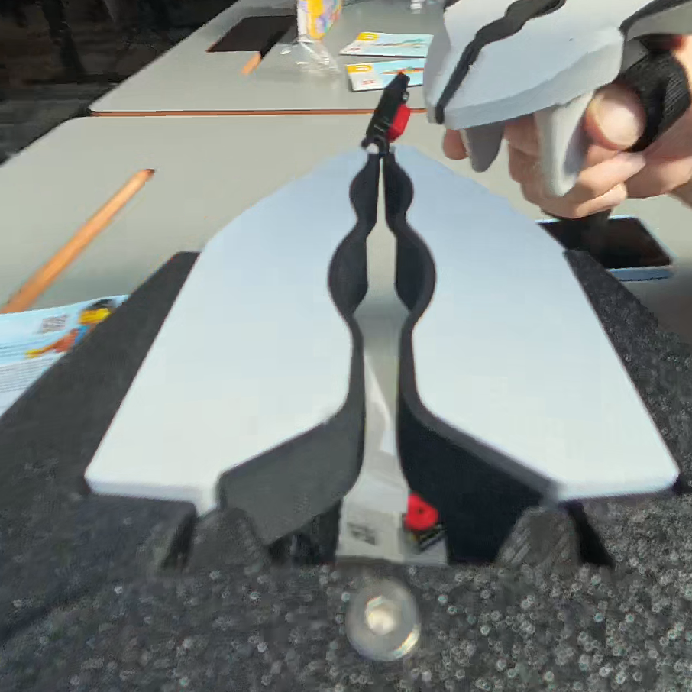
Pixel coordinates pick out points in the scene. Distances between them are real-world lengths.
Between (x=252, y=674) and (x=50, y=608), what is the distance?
21mm

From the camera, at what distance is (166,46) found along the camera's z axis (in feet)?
11.491

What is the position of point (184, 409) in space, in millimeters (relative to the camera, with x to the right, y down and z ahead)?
(-19, 6, 77)

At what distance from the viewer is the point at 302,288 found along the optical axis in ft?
0.295

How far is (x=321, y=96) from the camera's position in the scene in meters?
0.760

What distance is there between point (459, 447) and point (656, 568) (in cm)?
2.1

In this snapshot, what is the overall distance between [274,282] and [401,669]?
0.170ft

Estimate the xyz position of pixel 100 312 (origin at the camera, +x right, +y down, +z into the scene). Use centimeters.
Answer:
(-16.7, -3.0, 44.0)

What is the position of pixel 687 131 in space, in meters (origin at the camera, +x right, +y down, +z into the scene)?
(0.136, -0.086, 0.224)

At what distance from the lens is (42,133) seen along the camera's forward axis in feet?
8.544

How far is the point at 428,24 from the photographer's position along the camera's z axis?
101.4 centimetres

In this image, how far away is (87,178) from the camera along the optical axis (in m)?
0.623

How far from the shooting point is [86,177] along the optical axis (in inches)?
24.52

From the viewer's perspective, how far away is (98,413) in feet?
0.253

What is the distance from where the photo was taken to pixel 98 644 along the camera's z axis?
5.7cm
